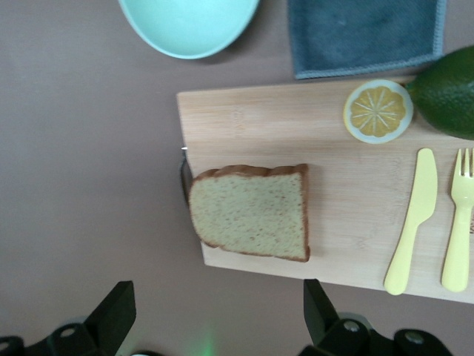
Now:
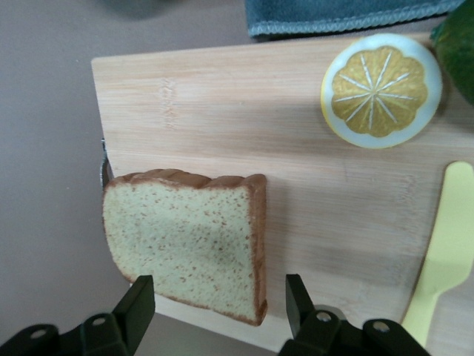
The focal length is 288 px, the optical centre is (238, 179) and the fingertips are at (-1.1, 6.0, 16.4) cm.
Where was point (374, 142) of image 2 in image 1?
[376, 140]
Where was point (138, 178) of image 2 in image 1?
[220, 173]
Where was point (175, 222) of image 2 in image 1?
[248, 200]
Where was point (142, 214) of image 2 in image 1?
[222, 197]
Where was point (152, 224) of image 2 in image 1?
[230, 203]
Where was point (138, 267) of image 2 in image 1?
[217, 234]
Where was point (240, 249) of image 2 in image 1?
[295, 212]
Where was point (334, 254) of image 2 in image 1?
[353, 209]
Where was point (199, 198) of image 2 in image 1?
[266, 182]
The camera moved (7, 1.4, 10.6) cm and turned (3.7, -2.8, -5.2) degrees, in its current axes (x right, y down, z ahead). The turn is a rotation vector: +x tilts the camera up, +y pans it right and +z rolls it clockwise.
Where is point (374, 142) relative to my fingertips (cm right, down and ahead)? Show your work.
In image 1: (376, 140)
Lens distortion: small
Without the rotation = (376, 140) rotated by (-3.7, 2.8, 5.2) degrees = (395, 172)
Parallax in y = 172 − 142 = 30 px
Pixels from centre = 172 − 179 = -7 px
Depth = (focal length × move down − pixels from centre × move ahead) ÷ parallax = (288 × 1.4 − (-7) × 10.6) ÷ 30 = (403.2 − (-74.2)) ÷ 30 = 477.4 ÷ 30 = 15.9 cm
Right of the camera = (x − centre x) × depth ÷ focal length = (374 − 238) × 15.9 ÷ 288 = 7.5 cm
Down from the camera = (y − centre y) × depth ÷ focal length = (142 − 179) × 15.9 ÷ 288 = -2.0 cm
Offset = (right, down, depth) − fingertips = (7.5, -2.0, 15.9) − (-1.1, 6.0, 16.4) = (8.6, -8.0, -0.5) cm
Between the fingers? no
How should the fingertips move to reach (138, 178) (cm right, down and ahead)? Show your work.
In image 1: (220, 173)
Lens distortion: small
Without the rotation = (220, 173) rotated by (-3.7, 2.8, 5.2) degrees = (234, 191)
Parallax in x = 234 − 138 = 96 px
Pixels from centre = 234 − 238 = -4 px
Depth = (focal length × move right − pixels from centre × move ahead) ÷ parallax = (288 × 7 − (-4) × 10.6) ÷ 96 = (2016 − (-42.4)) ÷ 96 = 2058.4 ÷ 96 = 21.4 cm
Right of the camera = (x − centre x) × depth ÷ focal length = (138 − 238) × 21.4 ÷ 288 = -7.4 cm
Down from the camera = (y − centre y) × depth ÷ focal length = (178 − 179) × 21.4 ÷ 288 = -0.1 cm
Offset = (right, down, depth) − fingertips = (-7.4, -0.1, 21.4) − (-1.1, 6.0, 16.4) = (-6.3, -6.1, 5.0) cm
Between the fingers? no
